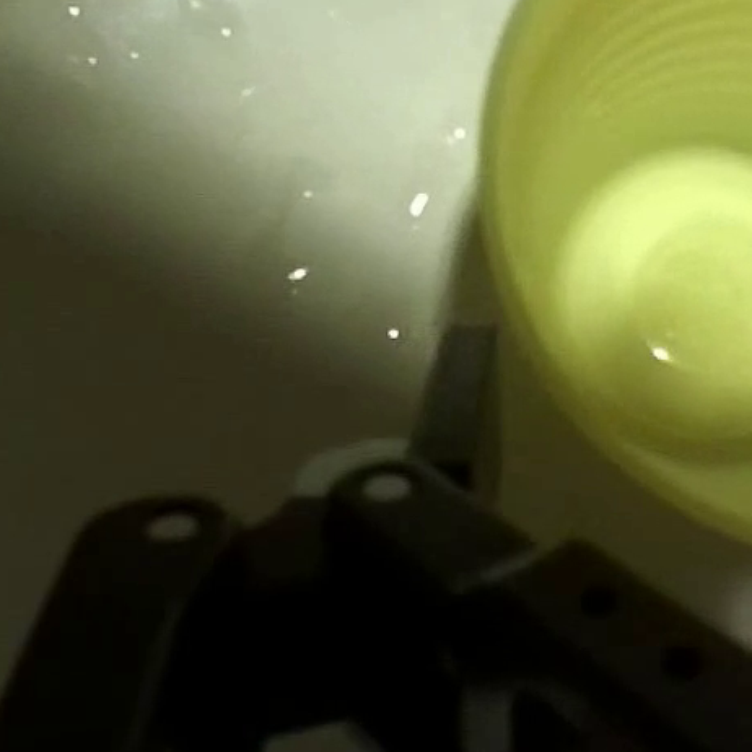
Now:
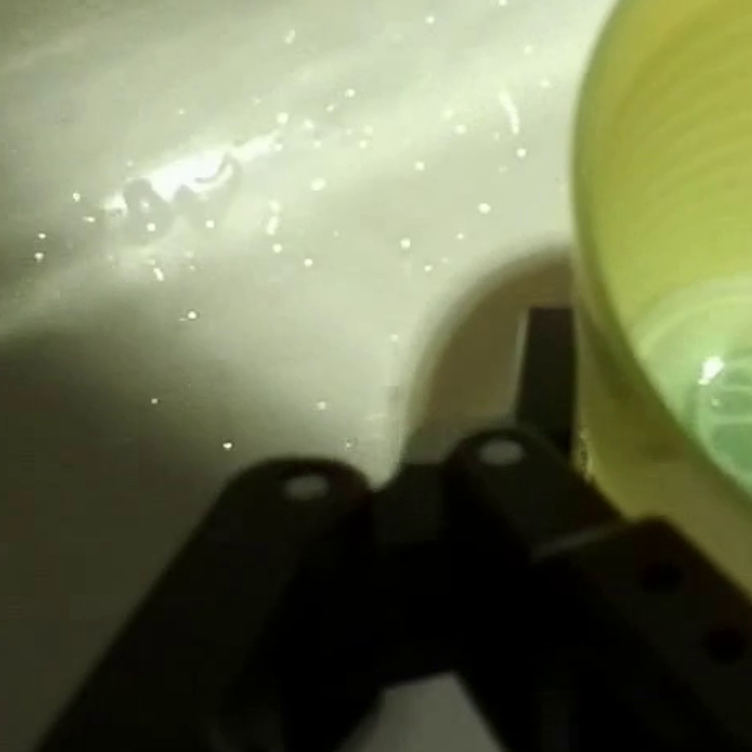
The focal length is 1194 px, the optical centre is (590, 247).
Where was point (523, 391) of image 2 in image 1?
on the gripper
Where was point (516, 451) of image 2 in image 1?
on the gripper
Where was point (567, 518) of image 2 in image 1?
on the gripper
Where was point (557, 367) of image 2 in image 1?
on the gripper
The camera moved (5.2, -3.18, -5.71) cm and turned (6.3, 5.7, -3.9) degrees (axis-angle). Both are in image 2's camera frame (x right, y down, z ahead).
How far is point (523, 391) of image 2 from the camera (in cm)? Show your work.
In image 1: it moves with the camera, so can't triangulate
Estimated depth: about 13.6 cm
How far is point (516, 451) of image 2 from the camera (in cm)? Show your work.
In image 1: it moves with the camera, so can't triangulate
Estimated depth: about 12.1 cm
